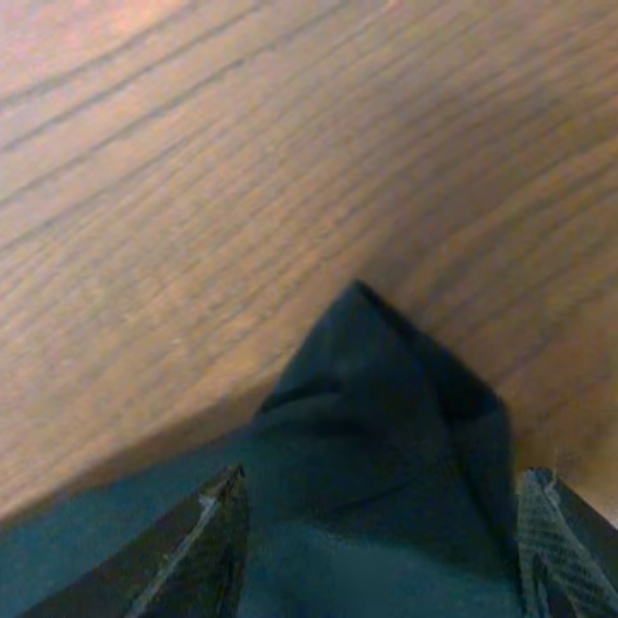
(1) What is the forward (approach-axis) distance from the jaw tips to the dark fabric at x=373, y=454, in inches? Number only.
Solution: 1.5
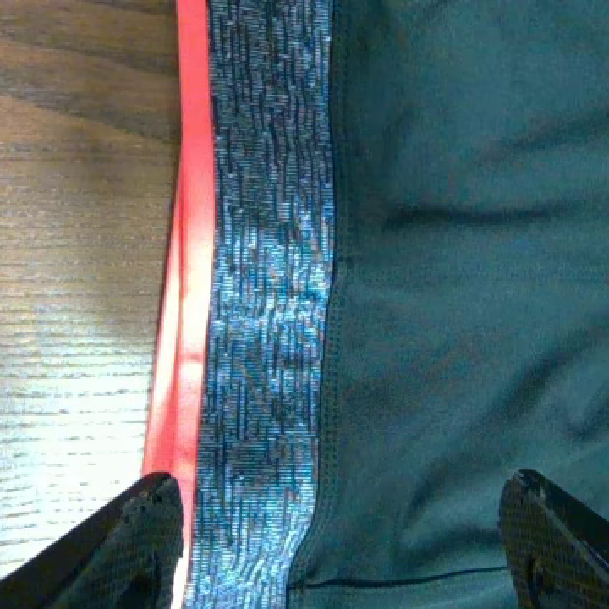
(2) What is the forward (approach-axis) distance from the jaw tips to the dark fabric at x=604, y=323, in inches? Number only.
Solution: 4.8
